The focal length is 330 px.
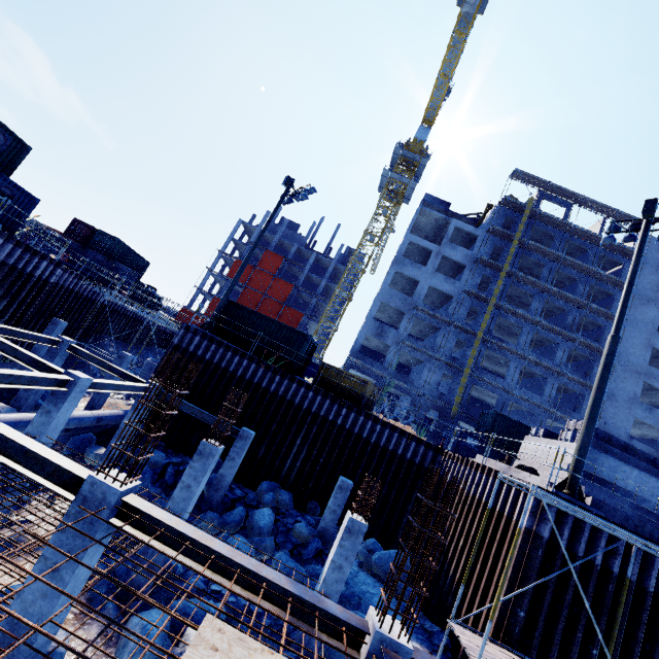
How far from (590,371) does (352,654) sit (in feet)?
135

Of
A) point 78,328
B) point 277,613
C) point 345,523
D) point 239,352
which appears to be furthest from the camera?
point 78,328

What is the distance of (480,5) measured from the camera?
38062 millimetres

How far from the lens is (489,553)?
1062 cm

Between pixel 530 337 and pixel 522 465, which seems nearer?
pixel 522 465

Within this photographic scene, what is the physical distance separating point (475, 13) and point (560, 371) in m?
41.8

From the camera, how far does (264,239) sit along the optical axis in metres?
67.3

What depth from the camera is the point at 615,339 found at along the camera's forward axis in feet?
36.8

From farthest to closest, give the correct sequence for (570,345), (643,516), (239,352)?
(570,345), (239,352), (643,516)

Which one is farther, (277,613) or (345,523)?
(345,523)

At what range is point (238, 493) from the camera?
1573cm

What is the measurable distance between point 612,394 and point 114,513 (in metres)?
43.4

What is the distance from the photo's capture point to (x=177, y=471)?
15562mm

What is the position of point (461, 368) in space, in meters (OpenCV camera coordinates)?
(13.01, 3.80, 32.41)

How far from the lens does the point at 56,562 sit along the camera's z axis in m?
4.97

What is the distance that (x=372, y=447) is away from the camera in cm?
1730

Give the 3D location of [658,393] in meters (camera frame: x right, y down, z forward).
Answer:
(36.32, 7.10, 36.38)

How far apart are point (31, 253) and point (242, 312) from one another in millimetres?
11074

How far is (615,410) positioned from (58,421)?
4442 centimetres

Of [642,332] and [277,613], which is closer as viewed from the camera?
[277,613]

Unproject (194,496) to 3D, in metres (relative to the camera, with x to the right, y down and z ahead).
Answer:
(-4.02, 4.96, 9.77)

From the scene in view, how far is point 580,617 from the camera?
880 cm

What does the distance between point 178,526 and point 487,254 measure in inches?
1546
